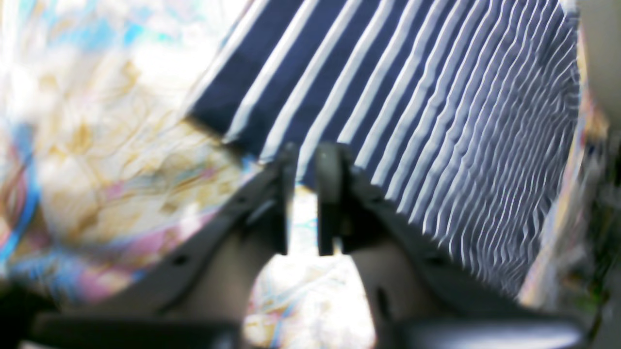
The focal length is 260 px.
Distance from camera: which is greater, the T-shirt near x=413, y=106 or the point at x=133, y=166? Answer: The T-shirt near x=413, y=106
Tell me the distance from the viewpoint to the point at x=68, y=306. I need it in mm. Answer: About 127 mm
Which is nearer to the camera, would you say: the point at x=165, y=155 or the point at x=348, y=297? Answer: The point at x=165, y=155
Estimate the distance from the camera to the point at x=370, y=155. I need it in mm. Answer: About 231 mm
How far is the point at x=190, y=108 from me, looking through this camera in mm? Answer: About 145 mm
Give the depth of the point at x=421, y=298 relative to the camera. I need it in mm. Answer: About 57 mm
